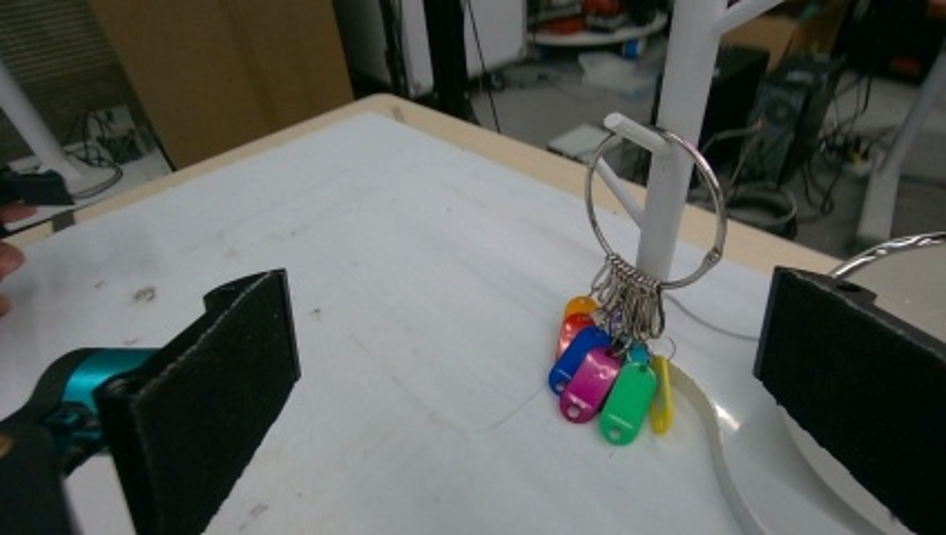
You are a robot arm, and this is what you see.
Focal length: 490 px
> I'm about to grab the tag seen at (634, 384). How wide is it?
2.1 centimetres
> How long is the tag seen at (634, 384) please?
4.8 centimetres
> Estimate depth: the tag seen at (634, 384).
26.5 centimetres
